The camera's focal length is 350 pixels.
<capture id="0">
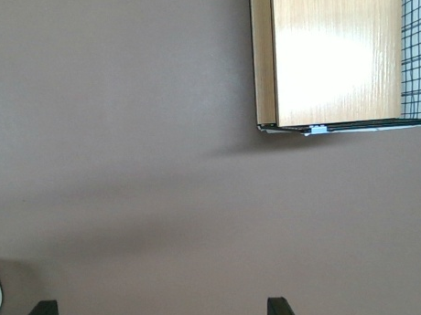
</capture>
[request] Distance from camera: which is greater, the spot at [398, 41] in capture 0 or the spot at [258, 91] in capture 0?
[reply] The spot at [258, 91] in capture 0.
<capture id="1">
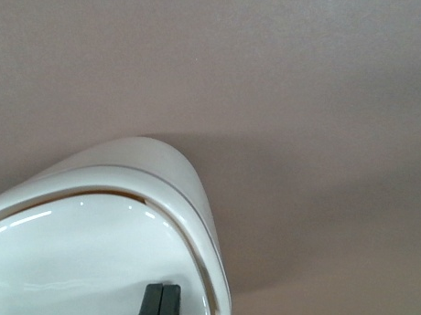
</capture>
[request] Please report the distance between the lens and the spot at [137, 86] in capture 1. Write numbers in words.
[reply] Twenty-six centimetres.
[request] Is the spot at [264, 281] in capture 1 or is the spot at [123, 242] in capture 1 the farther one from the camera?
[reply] The spot at [264, 281] in capture 1.
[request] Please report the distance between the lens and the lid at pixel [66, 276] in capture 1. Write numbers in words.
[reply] Fifteen centimetres.
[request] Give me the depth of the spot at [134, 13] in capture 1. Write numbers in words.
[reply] Twenty-five centimetres.
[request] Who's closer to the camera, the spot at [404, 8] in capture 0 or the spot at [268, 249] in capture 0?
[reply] The spot at [404, 8] in capture 0.
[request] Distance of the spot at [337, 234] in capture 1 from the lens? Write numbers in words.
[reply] Thirty centimetres.
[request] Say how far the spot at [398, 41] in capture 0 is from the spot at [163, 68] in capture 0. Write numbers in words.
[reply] Thirty-four centimetres.
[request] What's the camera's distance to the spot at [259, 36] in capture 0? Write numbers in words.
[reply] Fifty-seven centimetres.
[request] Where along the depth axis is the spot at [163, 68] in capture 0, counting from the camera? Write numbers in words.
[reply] Fifty-nine centimetres.
